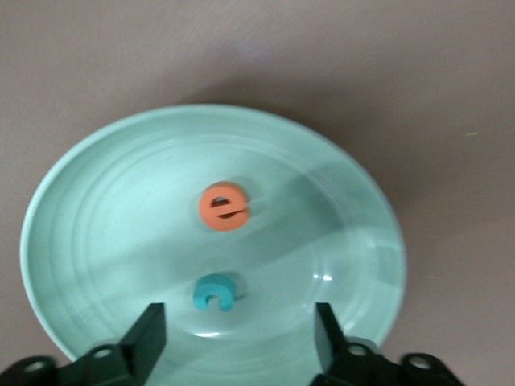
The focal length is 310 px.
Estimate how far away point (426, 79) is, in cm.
14.8
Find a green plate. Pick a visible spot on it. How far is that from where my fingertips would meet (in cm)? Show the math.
Where the fingertips would meet: at (240, 314), depth ≈ 16.4 cm
Green plate: at (96, 200), depth ≈ 15.9 cm
Forward = object depth − fingertip depth = 15.9 − 16.4 = -0.5 cm
Right of the fingertips ≈ -7.3 cm
Down from the fingertips ≈ -6.0 cm
Straight-line distance = √(forward² + right² + down²) = √((-0.5)² + (-7.3)² + (-6.0)²) = 9.5 cm
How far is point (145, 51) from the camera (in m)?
0.142
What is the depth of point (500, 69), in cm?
14.7
